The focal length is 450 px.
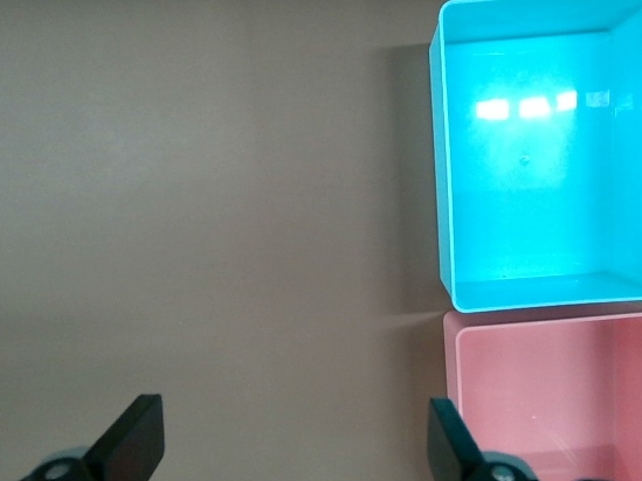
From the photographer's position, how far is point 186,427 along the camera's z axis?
0.612 metres

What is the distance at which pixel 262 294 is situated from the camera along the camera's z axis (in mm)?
589

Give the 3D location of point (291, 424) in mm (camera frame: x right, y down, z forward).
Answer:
(-39, 248, 606)

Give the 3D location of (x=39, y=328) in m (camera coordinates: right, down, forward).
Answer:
(-0.376, 0.118, 0.605)

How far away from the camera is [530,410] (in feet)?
1.941

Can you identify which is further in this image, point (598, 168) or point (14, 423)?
point (14, 423)

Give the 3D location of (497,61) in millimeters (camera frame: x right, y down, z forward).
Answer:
(217, -220, 549)

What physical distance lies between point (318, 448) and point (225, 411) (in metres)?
0.136

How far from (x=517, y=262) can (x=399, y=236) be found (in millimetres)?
156

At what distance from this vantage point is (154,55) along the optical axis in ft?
1.839

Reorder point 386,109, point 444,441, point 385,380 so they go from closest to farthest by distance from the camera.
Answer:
point 444,441 < point 386,109 < point 385,380

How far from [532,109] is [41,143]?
0.619 m

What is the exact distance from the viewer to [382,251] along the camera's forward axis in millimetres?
577

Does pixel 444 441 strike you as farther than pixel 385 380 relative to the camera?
No

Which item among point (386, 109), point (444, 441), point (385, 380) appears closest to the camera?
point (444, 441)

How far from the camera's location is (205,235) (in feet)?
1.912

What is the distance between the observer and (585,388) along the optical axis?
586mm

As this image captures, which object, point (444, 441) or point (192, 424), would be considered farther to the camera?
point (192, 424)

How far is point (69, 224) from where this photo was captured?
0.588 m

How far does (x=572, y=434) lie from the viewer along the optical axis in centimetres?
59.3

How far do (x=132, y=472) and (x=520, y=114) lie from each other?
1.863ft

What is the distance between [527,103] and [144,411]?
22.20 inches

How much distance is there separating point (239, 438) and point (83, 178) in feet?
1.311
